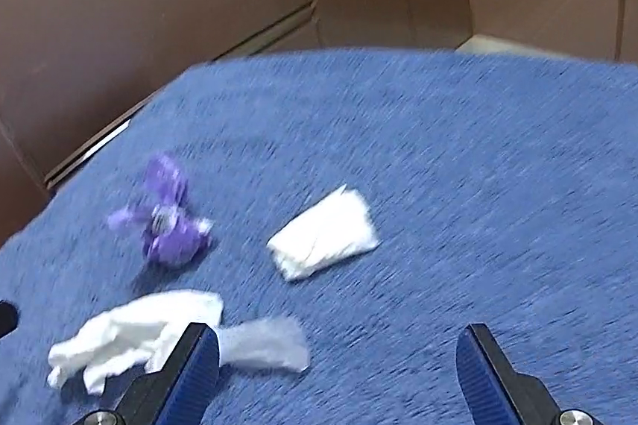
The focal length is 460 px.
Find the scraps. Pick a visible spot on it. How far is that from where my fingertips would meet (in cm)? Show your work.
Where the fingertips would meet: at (341, 342), depth ≈ 12.9 cm
Scraps: at (323, 235), depth ≈ 29.8 cm
Ahead = object depth - fingertip depth = 29.8 - 12.9 = 16.9 cm
Right of the fingertips ≈ -1.1 cm
Down from the fingertips ≈ -2.4 cm
Distance = sqrt(ahead^2 + right^2 + down^2) = sqrt(16.9^2 + (-1.1)^2 + (-2.4)^2) = 17.1 cm
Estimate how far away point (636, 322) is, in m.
0.210
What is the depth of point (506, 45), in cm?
122.1
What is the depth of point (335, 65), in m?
0.482
